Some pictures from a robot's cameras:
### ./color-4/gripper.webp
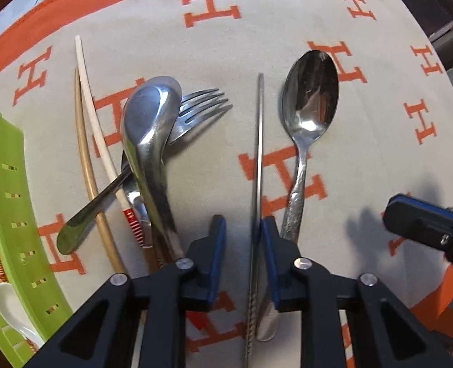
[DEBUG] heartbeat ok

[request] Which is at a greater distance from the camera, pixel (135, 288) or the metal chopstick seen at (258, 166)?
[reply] the metal chopstick seen at (258, 166)
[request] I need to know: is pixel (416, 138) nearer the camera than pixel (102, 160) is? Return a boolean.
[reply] false
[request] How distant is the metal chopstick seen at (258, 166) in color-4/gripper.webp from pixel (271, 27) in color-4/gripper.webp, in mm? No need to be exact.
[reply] 114 millimeters
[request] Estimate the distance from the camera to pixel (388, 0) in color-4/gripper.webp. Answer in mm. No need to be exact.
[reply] 159 millimeters
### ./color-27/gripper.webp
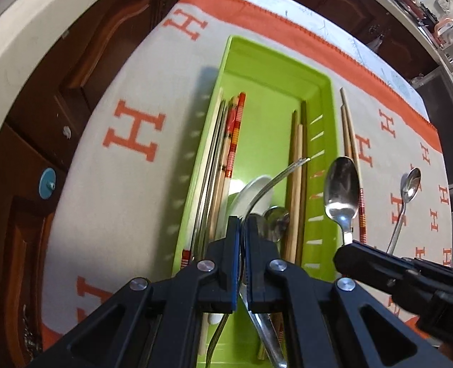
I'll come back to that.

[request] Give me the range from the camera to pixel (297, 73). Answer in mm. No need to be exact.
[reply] 200 millimeters
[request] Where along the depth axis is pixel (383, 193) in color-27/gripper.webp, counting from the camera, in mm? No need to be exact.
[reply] 245 millimeters
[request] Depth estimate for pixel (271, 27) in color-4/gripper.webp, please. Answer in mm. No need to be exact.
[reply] 140 millimeters
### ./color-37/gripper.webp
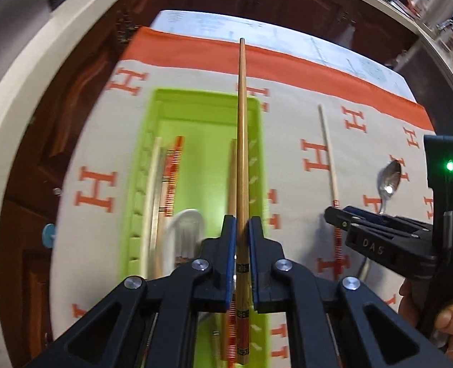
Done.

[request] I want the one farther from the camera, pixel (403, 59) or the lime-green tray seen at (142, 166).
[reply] pixel (403, 59)
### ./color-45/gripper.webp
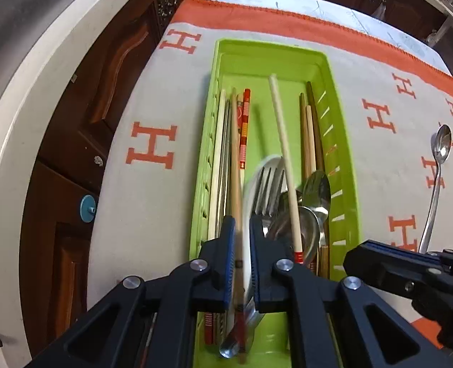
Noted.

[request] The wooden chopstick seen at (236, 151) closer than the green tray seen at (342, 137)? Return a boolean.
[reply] false
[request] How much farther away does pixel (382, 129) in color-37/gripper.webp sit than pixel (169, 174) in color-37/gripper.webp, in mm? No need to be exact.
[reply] 88 millimeters
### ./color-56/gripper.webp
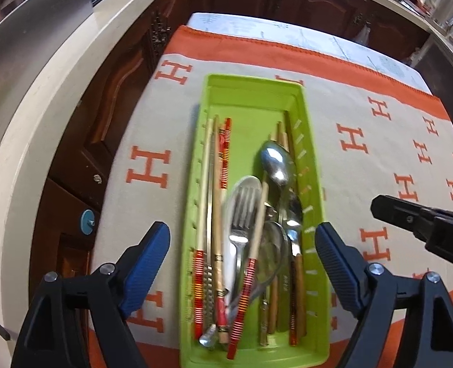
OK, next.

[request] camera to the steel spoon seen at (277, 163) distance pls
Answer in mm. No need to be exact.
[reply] 218 millimeters
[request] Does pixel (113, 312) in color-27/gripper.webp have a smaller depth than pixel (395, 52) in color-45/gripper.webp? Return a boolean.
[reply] true
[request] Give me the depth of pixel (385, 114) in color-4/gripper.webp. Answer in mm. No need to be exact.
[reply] 146 millimeters
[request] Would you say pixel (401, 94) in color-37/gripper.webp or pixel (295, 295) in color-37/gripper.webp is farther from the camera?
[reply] pixel (401, 94) in color-37/gripper.webp
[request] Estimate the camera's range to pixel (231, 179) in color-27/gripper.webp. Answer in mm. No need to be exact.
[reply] 184 millimeters
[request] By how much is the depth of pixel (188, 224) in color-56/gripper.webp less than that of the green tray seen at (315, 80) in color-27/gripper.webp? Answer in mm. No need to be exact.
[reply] 30 millimeters
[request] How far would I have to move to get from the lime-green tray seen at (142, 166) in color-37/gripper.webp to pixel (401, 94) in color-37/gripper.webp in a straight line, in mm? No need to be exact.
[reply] 575 millimeters
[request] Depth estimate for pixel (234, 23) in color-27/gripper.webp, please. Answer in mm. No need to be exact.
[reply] 236 millimeters
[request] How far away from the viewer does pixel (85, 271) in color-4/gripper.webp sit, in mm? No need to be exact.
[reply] 121 millimeters
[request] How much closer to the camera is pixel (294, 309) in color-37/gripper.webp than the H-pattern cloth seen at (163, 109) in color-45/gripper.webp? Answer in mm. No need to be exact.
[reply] 147 millimeters
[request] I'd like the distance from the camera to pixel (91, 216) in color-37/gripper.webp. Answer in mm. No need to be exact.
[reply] 195 millimeters
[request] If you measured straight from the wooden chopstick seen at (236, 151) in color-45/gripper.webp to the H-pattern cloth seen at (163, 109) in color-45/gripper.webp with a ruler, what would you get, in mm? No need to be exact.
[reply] 89 millimeters
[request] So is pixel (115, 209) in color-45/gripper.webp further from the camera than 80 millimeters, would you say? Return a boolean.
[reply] true
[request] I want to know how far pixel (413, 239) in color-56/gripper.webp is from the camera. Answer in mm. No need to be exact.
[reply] 215 millimeters
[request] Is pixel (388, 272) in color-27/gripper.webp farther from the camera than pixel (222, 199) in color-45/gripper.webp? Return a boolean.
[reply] false
